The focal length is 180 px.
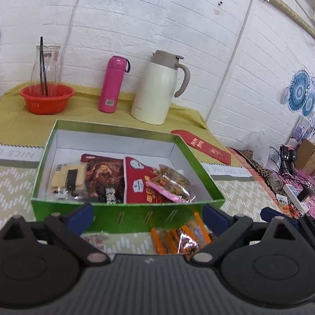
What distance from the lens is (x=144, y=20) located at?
1.661 ft

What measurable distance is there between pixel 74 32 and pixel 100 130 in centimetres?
42.2

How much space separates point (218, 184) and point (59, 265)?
429 millimetres

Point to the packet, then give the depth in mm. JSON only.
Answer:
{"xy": [181, 239], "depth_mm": 213}

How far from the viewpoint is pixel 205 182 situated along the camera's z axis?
12.68 inches

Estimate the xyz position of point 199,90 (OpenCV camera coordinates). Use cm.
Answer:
(18.5, -29.3, 73.9)

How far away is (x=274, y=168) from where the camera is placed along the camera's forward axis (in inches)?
34.70

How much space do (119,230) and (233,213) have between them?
0.252 m

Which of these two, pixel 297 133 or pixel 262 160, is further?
pixel 297 133

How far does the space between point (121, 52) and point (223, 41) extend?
0.437 m

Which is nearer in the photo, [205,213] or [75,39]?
[205,213]

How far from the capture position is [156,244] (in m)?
0.231

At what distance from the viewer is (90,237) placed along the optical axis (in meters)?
0.193

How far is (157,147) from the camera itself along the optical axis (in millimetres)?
427

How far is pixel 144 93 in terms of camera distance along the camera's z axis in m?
0.586

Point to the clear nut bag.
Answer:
(173, 185)

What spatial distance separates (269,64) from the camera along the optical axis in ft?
2.407

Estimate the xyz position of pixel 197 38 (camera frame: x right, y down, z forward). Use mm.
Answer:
(161, -474, 593)

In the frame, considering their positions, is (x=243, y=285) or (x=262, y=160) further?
(x=262, y=160)
